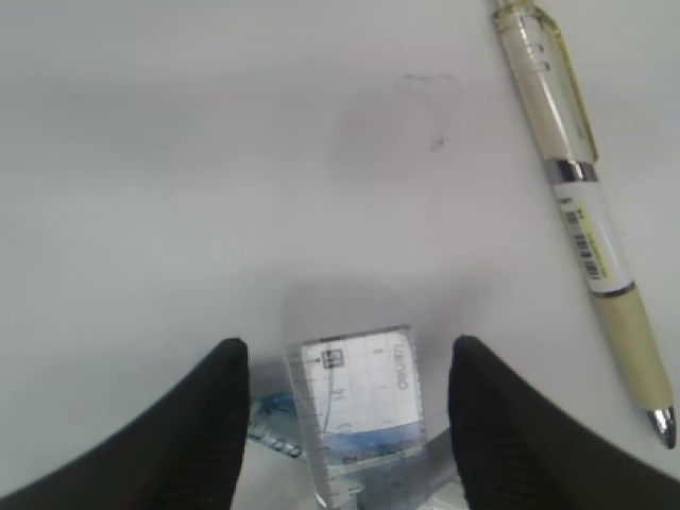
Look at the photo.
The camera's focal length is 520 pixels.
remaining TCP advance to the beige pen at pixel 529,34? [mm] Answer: 45 millimeters.
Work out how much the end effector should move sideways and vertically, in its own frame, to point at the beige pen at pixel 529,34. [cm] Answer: Right: 4.6 centimeters, then up: 7.3 centimeters.
